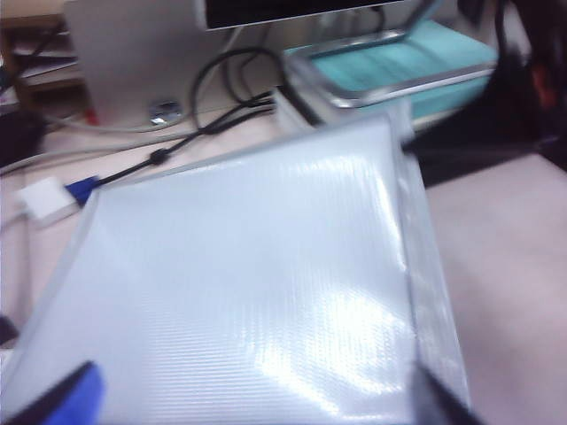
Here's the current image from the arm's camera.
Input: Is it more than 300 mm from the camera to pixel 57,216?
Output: Yes
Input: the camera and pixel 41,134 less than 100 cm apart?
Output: Yes
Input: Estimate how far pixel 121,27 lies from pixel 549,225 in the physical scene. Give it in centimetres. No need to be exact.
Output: 53 cm
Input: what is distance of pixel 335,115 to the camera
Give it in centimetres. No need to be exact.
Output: 45 cm
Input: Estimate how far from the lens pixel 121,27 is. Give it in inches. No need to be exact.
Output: 19 in
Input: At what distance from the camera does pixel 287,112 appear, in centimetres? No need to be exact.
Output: 53 cm
